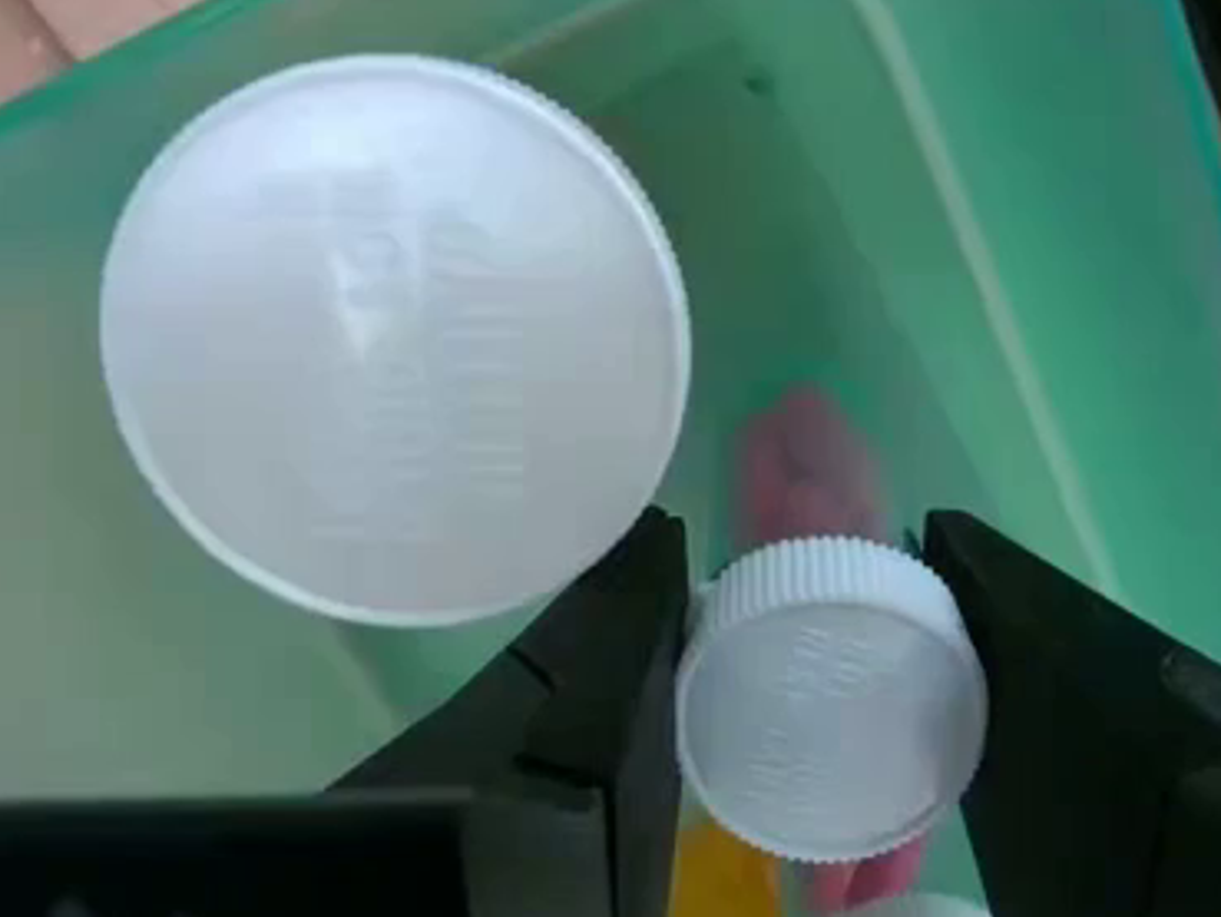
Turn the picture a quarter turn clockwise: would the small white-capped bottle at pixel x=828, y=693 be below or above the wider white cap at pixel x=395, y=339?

below

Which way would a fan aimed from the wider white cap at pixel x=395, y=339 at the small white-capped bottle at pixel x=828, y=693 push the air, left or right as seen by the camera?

right

